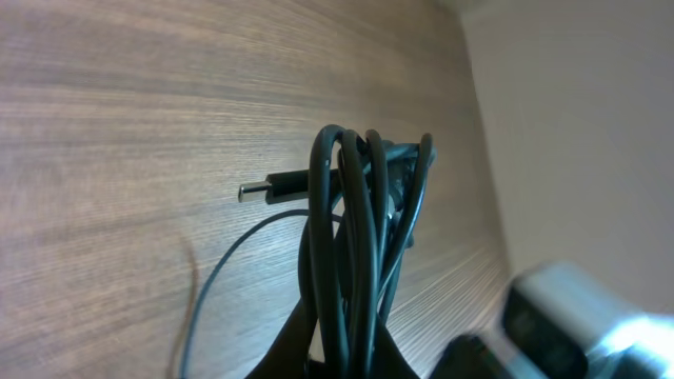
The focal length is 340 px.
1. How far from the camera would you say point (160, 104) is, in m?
0.270 metres.
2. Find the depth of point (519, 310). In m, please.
0.157 metres.
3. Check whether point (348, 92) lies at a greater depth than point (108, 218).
Yes.
